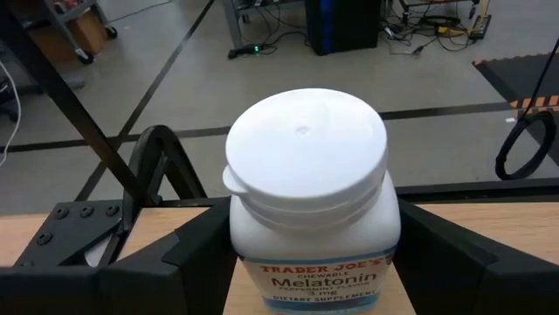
[request] Could you tell me the width of the white cap?
A. 4 cm
B. 1 cm
C. 7 cm
D. 2 cm
[reply] A.
[request] How far is the white bottle from me, looking through this camera?
A. 11 cm
B. 7 cm
[reply] B.
